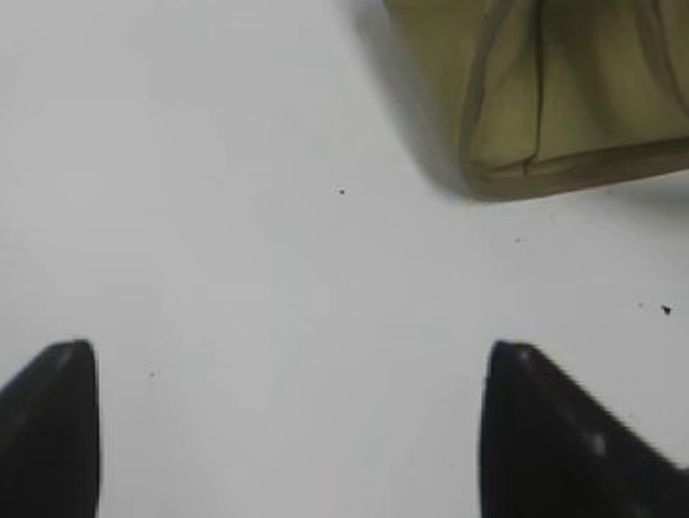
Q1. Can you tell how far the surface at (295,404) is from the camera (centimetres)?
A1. 36.9 cm

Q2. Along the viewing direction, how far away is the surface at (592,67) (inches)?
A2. 15.2 in

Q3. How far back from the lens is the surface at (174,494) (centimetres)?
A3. 34.4 cm

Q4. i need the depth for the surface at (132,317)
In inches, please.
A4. 15.1 in

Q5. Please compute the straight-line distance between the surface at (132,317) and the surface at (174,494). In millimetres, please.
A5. 76 mm

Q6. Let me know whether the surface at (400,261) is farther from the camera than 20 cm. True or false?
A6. true

